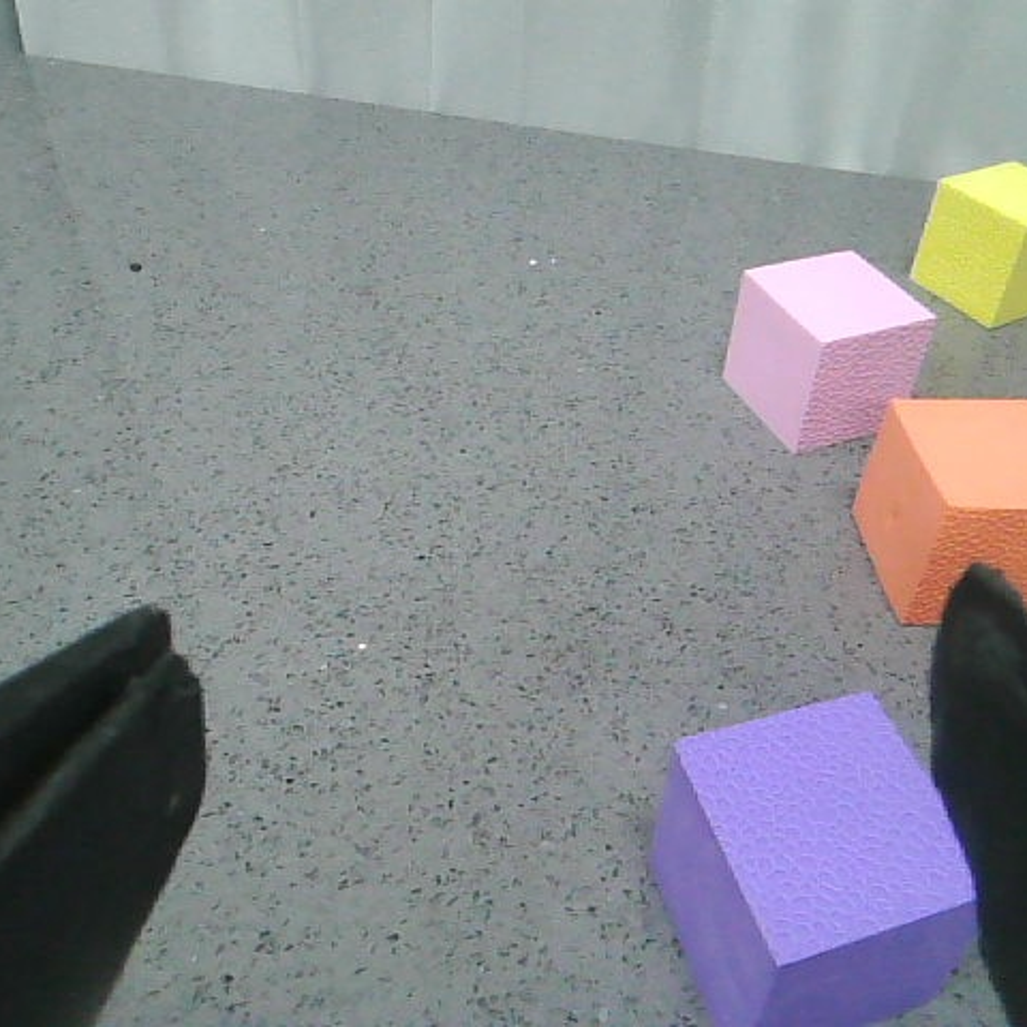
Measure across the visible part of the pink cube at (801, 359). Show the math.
Real span ≈ 8.1 cm
Opposite edges: (754, 407), (885, 276)
Apparent span = √((885 − 754)² + (407 − 276)²) = 185 px
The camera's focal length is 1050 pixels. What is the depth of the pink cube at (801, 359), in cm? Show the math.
Distance from the camera = focal length × real span / apparent span = 1050 × 8.1 / 185 = 46.0 cm
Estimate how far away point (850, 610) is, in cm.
39.4
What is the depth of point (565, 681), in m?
0.357
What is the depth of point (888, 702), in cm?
36.1
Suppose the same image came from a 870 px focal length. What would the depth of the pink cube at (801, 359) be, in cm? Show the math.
Distance from the camera = focal length × real span / apparent span = 870 × 8.1 / 185 = 38.1 cm
